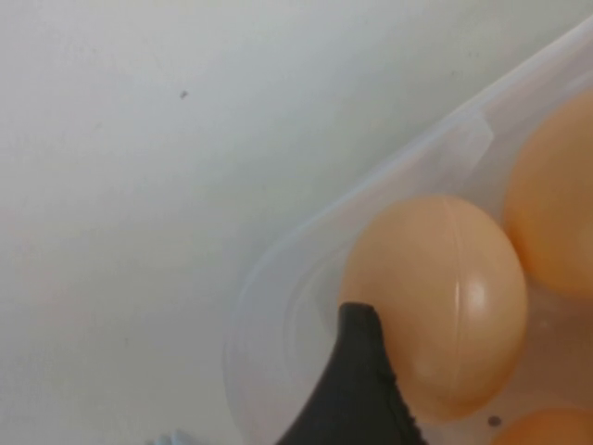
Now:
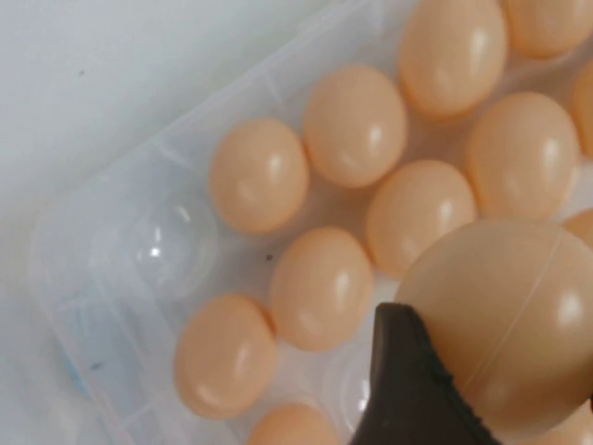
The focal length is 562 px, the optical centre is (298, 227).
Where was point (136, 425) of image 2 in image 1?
out of view
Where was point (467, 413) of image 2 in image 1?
on the gripper
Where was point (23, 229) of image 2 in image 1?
[52, 313]
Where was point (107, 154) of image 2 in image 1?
[189, 206]
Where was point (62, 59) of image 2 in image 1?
[131, 61]
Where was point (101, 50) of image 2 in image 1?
[190, 50]
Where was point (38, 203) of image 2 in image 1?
[78, 275]
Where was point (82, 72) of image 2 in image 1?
[158, 81]
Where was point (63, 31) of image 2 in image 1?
[135, 20]
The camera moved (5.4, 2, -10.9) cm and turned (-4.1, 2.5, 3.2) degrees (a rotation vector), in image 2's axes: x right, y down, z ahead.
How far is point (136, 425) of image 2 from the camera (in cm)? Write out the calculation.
Same point in image 1: out of view, so can't triangulate
Depth ≈ 28.4 cm
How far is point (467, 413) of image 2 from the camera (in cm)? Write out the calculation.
Same point in image 1: it moves with the camera, so can't triangulate
Depth ≈ 7.2 cm
